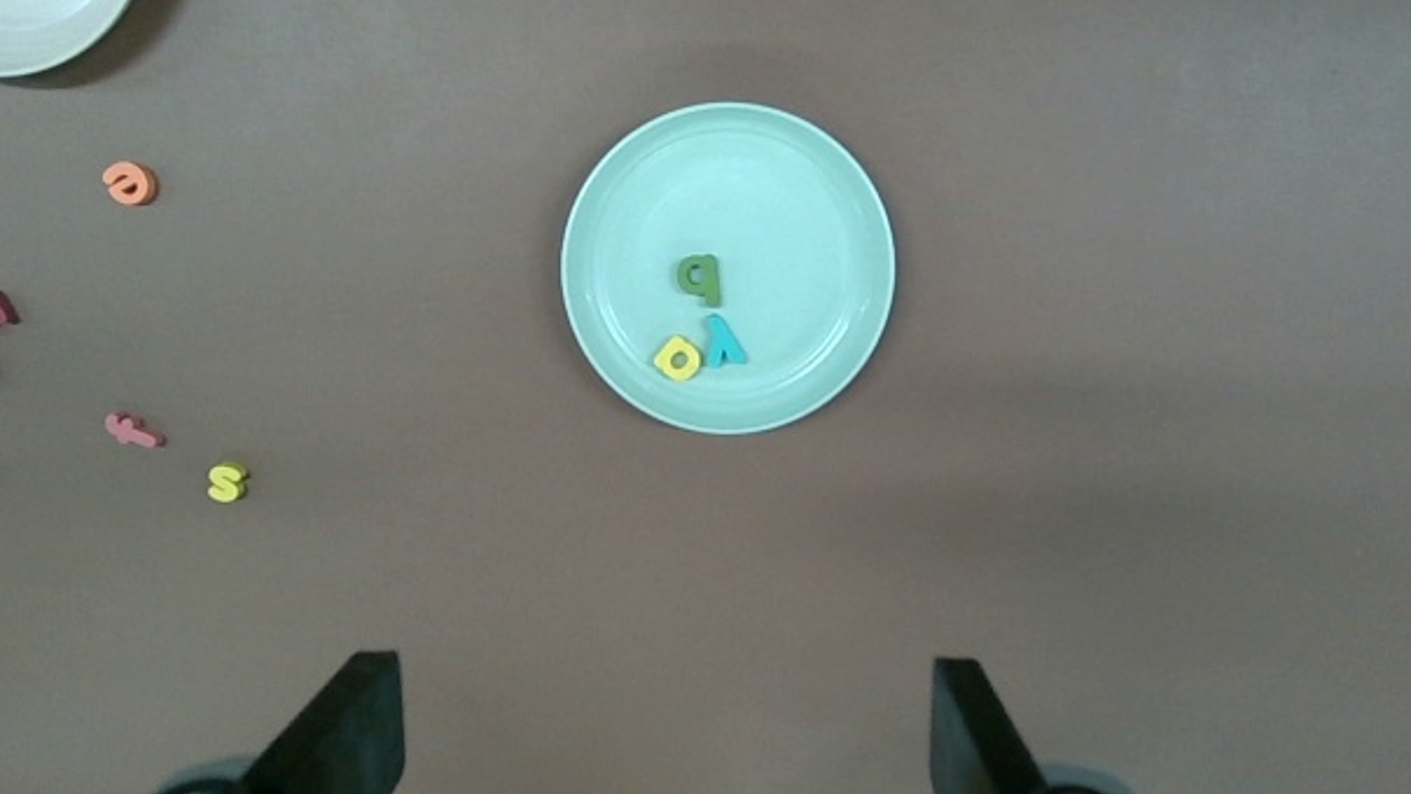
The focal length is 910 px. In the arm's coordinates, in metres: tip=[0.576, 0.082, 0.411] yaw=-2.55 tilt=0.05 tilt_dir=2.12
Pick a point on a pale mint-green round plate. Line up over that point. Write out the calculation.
Pale mint-green round plate: pixel (753, 187)
Spot straight below the gripper: (712, 338)
Offset right in the image ≈ 0.026 m
Offset up in the image ≈ 0.092 m
Image right, in the arm's axes = (cos(yaw), sin(yaw)) = (cos(-2.55), sin(-2.55)) = (-0.830, -0.558)
Image up, in the arm's axes = (-sin(yaw), cos(yaw)) = (0.558, -0.830)
Move = offset right · image right + offset up · image up = 0.026 · (-0.830, -0.558) + 0.092 · (0.558, -0.830) = (0.030, -0.091) m
New position = tip + move = (0.576, 0.082) + (0.030, -0.091) = (0.606, -0.009) m
Distance to move = √(0.030² + (-0.091)²) = 0.096 m
Lined up before moving (within 0.02 m)? 0.096 ≥ 0.02, so no
